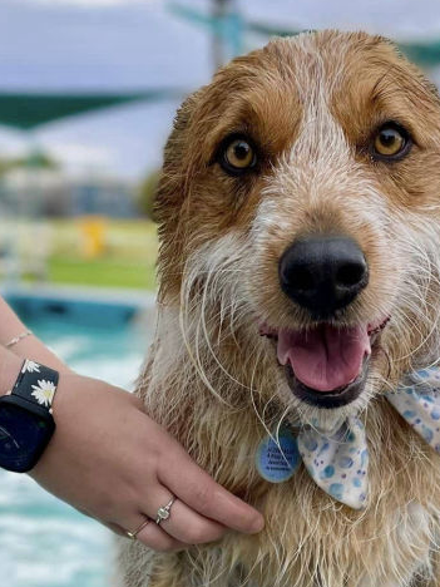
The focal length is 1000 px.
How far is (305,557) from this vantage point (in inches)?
55.5

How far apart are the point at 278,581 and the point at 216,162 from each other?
0.62 meters

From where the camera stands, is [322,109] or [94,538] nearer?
[322,109]

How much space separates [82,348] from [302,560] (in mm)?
9597

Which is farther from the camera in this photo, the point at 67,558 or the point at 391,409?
the point at 67,558

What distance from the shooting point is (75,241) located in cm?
3270

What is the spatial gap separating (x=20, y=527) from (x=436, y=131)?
4276mm

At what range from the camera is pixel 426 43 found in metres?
12.1

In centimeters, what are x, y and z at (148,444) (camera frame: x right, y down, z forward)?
(-10, 21, 138)

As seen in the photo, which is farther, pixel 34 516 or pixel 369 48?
pixel 34 516

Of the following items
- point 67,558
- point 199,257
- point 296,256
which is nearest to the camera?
point 296,256

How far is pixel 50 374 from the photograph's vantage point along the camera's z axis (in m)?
1.37

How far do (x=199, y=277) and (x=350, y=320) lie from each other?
28 centimetres

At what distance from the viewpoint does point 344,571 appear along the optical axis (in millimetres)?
1427

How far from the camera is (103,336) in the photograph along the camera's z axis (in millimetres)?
11984

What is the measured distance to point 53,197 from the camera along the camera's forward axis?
35.9m

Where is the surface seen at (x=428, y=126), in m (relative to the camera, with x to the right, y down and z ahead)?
(0.30, -0.24, 1.48)

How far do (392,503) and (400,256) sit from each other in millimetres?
362

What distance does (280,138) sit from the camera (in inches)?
55.7

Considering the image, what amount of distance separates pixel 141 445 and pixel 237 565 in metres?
0.26

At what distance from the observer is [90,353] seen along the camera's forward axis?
1057 centimetres

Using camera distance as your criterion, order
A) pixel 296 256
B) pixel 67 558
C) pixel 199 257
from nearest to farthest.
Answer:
pixel 296 256 → pixel 199 257 → pixel 67 558

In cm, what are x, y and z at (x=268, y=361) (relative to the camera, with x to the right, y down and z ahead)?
(7, 10, 141)
